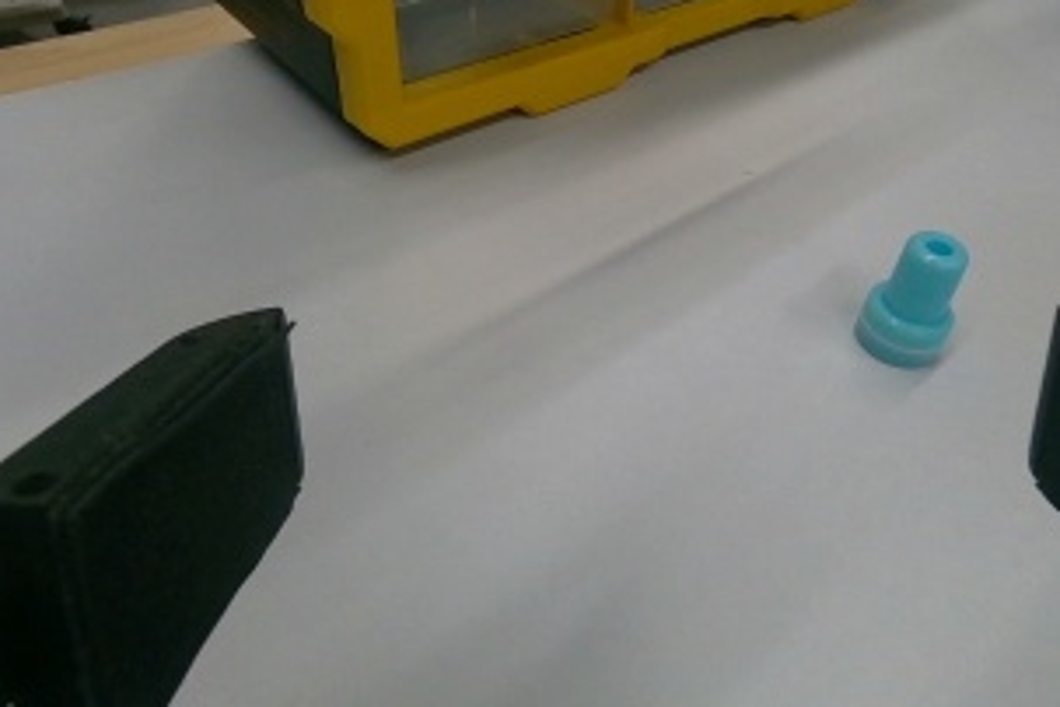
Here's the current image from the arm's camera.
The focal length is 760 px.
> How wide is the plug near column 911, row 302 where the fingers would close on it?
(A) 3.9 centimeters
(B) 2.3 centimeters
B
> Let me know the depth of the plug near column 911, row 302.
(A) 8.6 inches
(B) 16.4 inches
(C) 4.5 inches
A
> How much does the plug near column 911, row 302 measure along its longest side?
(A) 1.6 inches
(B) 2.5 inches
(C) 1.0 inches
A
